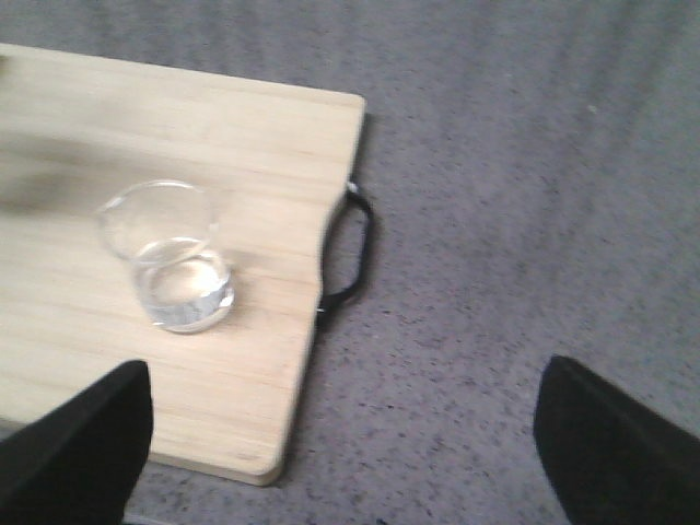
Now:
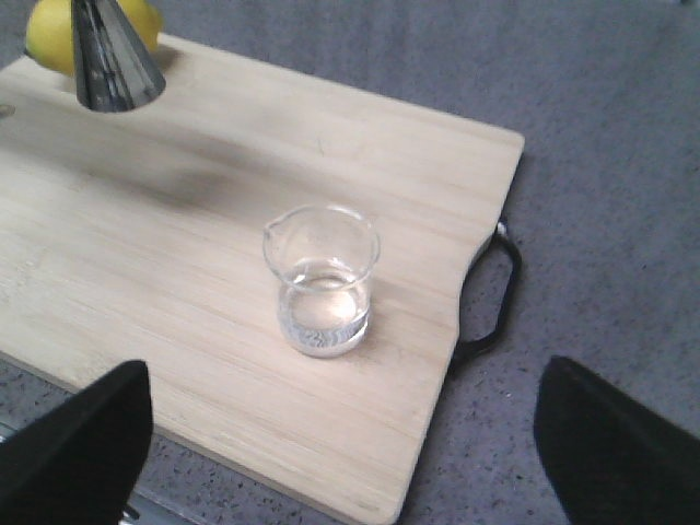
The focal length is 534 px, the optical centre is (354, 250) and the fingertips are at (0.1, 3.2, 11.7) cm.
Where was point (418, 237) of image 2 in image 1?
[274, 206]
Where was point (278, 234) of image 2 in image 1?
[115, 218]
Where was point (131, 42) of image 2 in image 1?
out of view
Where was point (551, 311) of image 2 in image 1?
[406, 255]
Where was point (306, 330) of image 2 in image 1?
[169, 308]
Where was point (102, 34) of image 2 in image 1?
out of view
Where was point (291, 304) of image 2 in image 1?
[151, 287]
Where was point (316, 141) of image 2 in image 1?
[161, 128]
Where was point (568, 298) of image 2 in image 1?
[420, 241]
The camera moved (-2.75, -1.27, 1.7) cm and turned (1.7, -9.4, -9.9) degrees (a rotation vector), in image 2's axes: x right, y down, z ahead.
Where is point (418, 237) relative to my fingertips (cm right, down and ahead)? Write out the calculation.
Match in image 1: (274, 206)
Lens distortion: small
Without the rotation = (274, 206) rotated by (-1.7, 9.4, 9.9) degrees = (369, 217)
Shift in x = 369 - 418 = -49 px
Pixels from centre = 369 - 354 = 15 px
Depth = (focal length * move right - pixels from centre * move ahead) / shift = (534 * (-2.75) - 15 * 1.7) / (-49) = (-1468.5 - 25.5) / (-49) = -1494 / (-49) = 30.5 cm
Right of the camera = (x - centre x) * depth / focal length = (418 - 354) * 30.5 / 534 = 3.7 cm
Down from the camera = (y - centre y) * depth / focal length = (237 - 250) * 30.5 / 534 = -0.7 cm
From the fingertips = (right, down, depth) - fingertips = (3.7, -0.7, 30.5) - (0.1, 3.2, 11.7) = (3.6, -3.9, 18.8) cm
Between the fingers? no
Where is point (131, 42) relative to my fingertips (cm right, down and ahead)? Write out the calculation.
Match in image 1: out of view, so can't triangulate
Depth by eye ~ 24.5 cm
Right of the camera = (x - centre x) * depth / focal length = (131 - 354) * 24.5 / 534 = -10.2 cm
Down from the camera = (y - centre y) * depth / focal length = (42 - 250) * 24.5 / 534 = -9.5 cm
From the fingertips = (right, down, depth) - fingertips = (-10.2, -9.5, 24.5) - (0.1, 3.2, 11.7) = (-10.3, -12.7, 12.8) cm
Between the fingers? no
